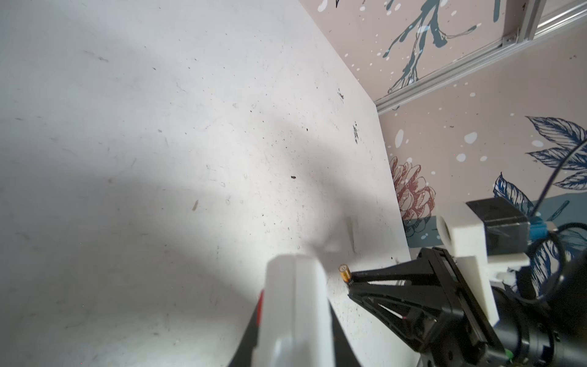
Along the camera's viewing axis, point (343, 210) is 34.6 cm out.
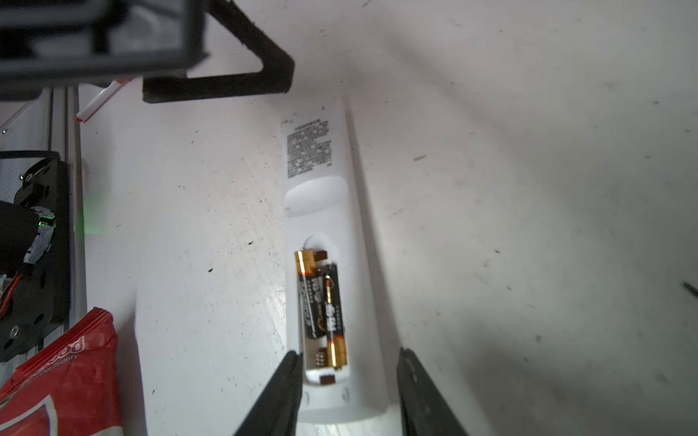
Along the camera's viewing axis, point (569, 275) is 12.1 cm out.
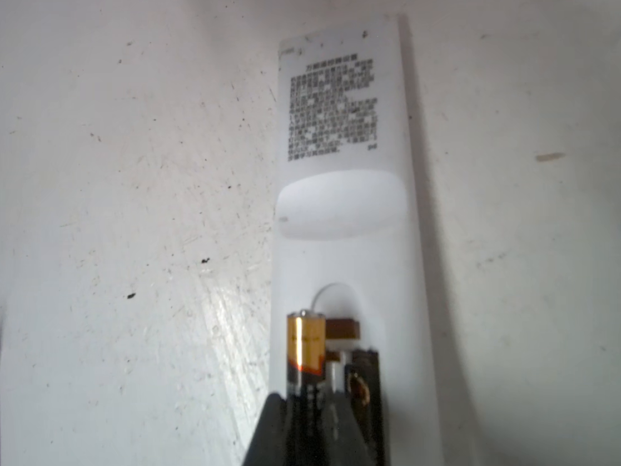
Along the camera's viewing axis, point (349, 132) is 12.5 cm out.
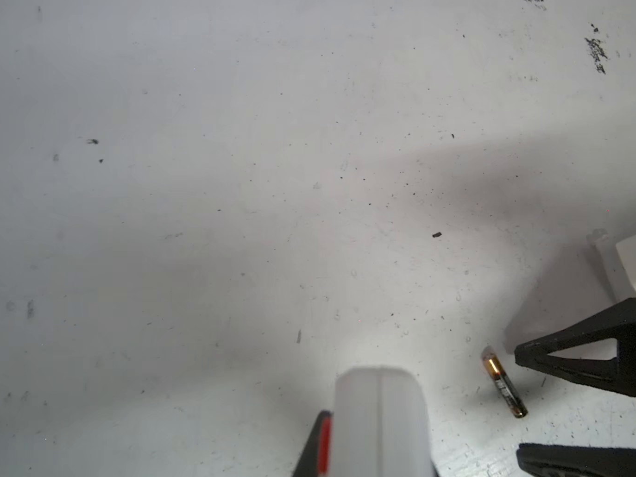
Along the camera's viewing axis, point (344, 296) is 22.4 cm out.
